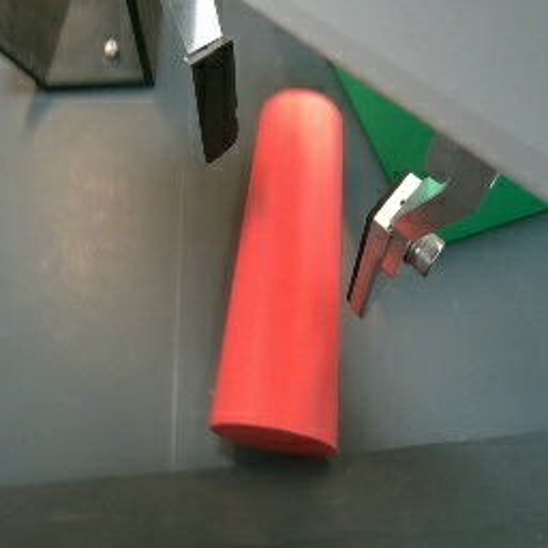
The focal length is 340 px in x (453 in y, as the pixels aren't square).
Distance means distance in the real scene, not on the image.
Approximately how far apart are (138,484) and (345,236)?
14.7 centimetres

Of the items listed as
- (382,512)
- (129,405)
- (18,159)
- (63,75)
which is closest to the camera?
(382,512)

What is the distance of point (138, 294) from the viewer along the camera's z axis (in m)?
0.18

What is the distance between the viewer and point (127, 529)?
0.12 meters

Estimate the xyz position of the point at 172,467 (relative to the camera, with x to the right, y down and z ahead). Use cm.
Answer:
(-4.3, 6.6, 15.0)

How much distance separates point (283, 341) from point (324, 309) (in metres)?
0.02

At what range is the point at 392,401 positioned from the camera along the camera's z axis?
0.540 ft

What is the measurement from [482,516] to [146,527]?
11.9cm

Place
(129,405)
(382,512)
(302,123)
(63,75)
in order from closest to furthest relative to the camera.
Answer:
(382,512)
(129,405)
(302,123)
(63,75)

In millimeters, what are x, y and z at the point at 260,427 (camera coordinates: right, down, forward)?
(-3, 43, 125)

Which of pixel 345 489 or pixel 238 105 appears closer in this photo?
pixel 345 489

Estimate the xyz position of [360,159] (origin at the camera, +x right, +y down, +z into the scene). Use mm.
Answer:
(64, -59, 230)

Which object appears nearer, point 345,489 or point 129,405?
point 345,489

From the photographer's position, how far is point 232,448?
0.15m

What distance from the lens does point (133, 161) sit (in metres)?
0.22

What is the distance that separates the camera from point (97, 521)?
4.85 inches

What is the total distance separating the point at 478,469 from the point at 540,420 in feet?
0.17

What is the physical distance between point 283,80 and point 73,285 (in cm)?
18.7

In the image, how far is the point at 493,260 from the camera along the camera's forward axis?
0.657ft

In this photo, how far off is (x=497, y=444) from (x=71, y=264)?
23.1 centimetres

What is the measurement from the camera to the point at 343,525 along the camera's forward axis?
116mm

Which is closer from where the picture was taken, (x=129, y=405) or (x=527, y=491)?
(x=527, y=491)

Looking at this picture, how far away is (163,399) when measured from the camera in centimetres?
16.2
